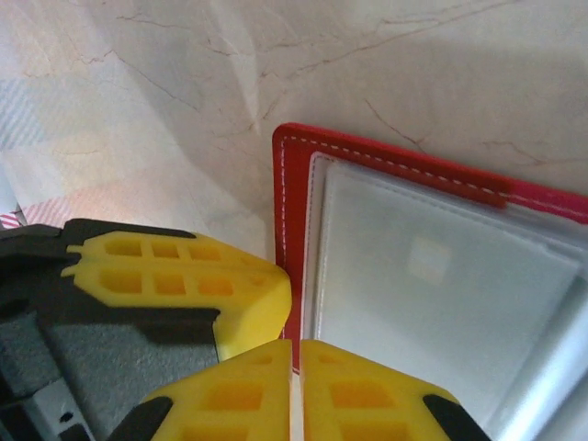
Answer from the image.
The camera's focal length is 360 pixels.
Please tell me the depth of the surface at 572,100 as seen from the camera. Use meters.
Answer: 0.062 m
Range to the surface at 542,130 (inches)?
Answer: 2.6 in
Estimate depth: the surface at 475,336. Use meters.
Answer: 0.083 m
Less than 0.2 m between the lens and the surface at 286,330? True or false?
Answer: true
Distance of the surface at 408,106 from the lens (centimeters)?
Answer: 8.1 cm
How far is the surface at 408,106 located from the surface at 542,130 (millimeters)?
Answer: 27 mm
